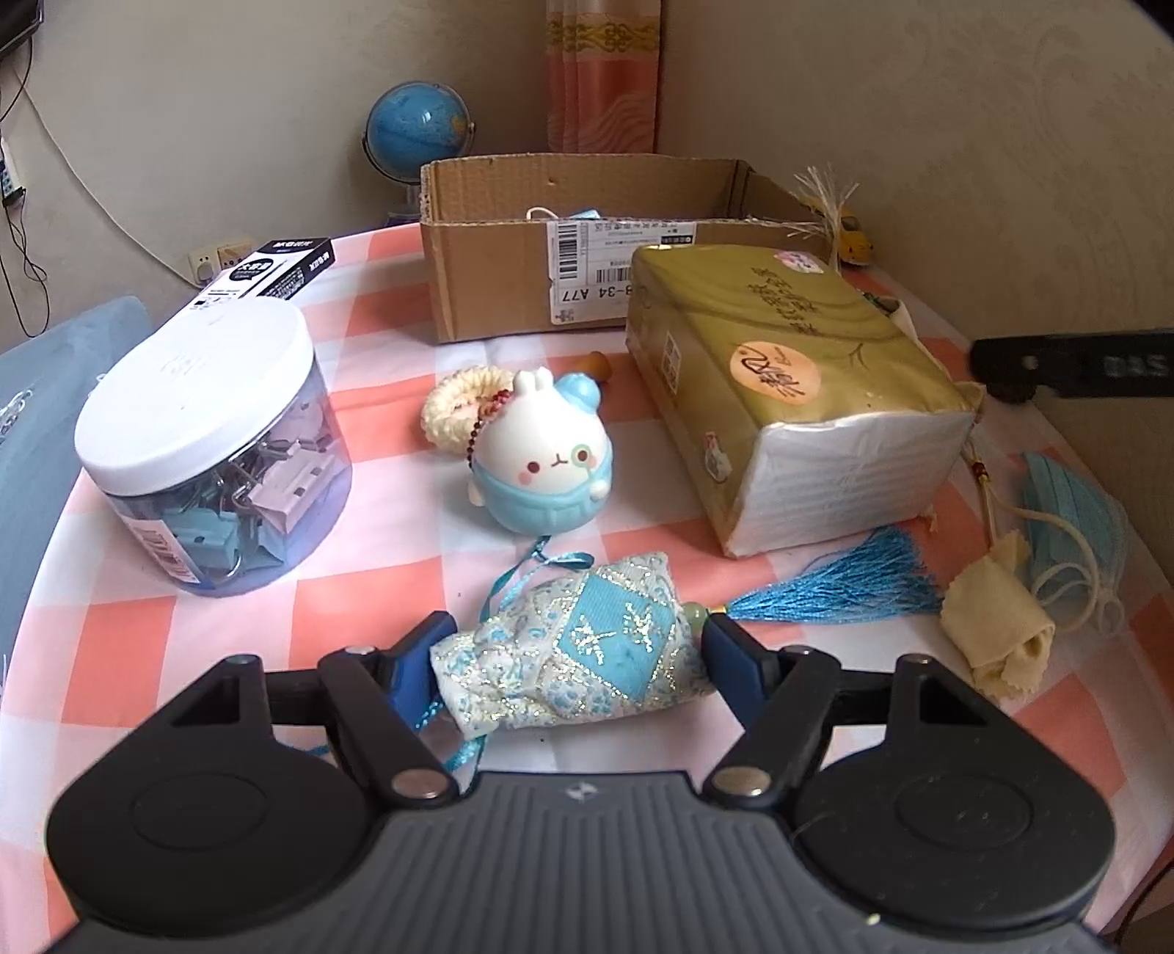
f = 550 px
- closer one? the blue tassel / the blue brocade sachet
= blue brocade sachet
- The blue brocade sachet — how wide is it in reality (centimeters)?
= 3.8
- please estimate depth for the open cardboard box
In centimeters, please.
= 25.1
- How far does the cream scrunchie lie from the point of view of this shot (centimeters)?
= 22.2
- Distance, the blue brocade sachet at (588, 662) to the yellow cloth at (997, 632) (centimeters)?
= 13.5
